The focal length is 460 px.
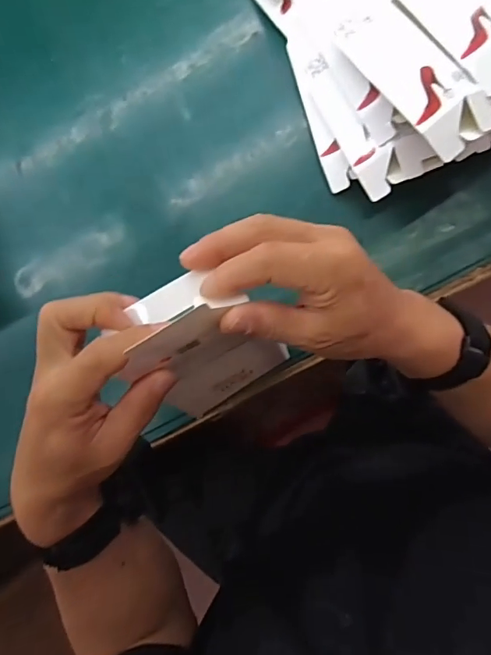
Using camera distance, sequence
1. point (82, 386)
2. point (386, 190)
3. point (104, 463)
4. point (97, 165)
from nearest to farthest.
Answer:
point (82, 386) → point (104, 463) → point (386, 190) → point (97, 165)

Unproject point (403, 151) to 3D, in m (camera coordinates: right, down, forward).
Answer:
(0.142, -0.158, 0.416)

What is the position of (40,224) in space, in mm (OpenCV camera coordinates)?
(-221, -111, 502)

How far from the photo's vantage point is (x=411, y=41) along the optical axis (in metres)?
0.38

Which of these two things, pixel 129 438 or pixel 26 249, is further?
pixel 26 249

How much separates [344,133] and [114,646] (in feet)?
1.59

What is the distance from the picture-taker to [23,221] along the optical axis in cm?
50.7

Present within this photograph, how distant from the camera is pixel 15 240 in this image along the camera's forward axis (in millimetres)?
509

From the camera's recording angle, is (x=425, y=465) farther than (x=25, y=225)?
No

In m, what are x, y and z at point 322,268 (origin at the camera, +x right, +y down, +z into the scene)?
(0.042, -0.032, 0.253)

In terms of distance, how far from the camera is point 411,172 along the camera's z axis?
1.371ft

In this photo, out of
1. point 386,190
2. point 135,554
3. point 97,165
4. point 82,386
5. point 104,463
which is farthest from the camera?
point 97,165

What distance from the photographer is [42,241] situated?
1.640ft

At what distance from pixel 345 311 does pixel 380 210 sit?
23.9 cm

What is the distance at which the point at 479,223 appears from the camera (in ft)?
1.46

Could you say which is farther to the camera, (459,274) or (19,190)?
(19,190)

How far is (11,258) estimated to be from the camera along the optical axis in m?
0.51

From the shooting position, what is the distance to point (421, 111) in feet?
1.21

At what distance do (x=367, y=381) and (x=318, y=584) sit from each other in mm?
143

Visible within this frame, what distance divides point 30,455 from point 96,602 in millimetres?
152

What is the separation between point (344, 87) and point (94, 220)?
11.11 inches

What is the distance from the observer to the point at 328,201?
0.47 m

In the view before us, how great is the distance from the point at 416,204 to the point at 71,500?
404 millimetres
